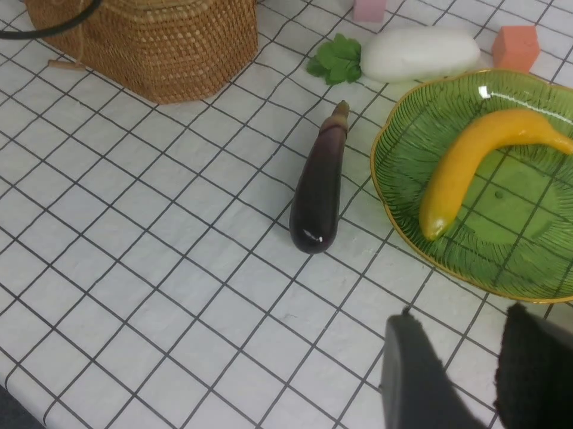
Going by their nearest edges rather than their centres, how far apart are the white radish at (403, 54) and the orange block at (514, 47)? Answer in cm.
3 cm.
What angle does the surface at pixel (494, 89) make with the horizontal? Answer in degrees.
39°.
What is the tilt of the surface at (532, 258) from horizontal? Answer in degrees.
1°.
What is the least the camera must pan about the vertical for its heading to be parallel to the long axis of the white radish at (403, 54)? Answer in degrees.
90°.
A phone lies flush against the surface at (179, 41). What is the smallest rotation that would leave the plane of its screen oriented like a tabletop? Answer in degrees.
86°.
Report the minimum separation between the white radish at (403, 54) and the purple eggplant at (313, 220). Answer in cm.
6 cm.
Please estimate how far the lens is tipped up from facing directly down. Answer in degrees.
32°.
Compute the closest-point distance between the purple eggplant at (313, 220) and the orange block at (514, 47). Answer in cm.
18 cm.
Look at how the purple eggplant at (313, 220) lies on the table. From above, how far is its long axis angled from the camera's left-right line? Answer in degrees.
82°.
